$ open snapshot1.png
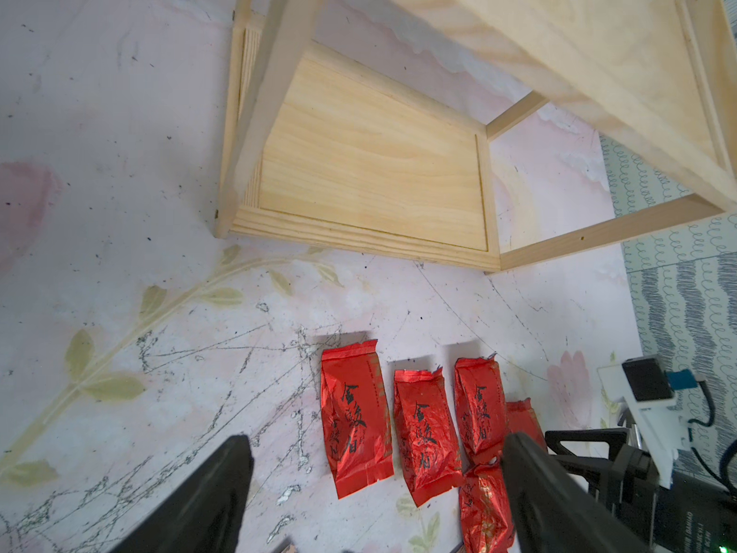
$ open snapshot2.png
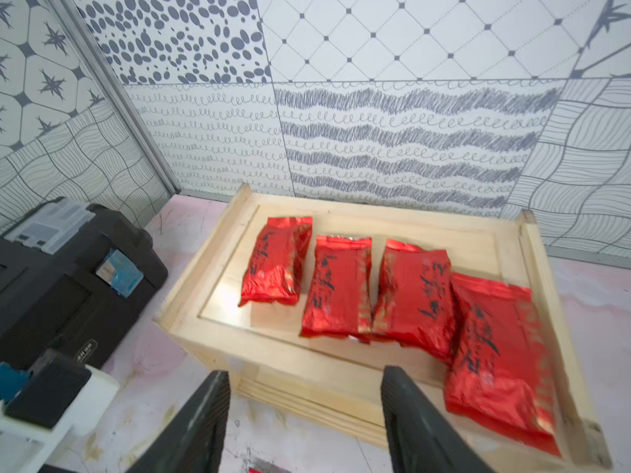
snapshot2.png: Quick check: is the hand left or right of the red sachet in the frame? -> Right.
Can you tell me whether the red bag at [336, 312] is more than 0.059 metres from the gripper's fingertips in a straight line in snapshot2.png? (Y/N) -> Y.
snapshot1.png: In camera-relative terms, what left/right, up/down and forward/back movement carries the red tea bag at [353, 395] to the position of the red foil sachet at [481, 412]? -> Right by 0.123 metres, then down by 0.040 metres, then forward by 0.064 metres.
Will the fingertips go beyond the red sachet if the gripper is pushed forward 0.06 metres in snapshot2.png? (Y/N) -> N.
